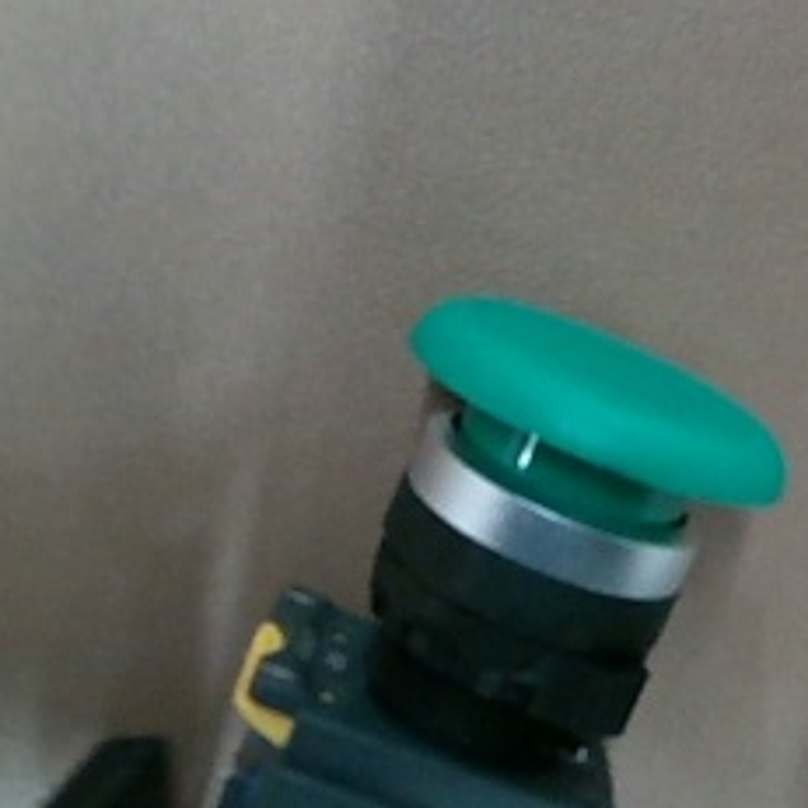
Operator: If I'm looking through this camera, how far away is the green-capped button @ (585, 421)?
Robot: The depth is 0.122 meters.
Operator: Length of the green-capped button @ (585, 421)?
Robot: 0.037 meters or so.
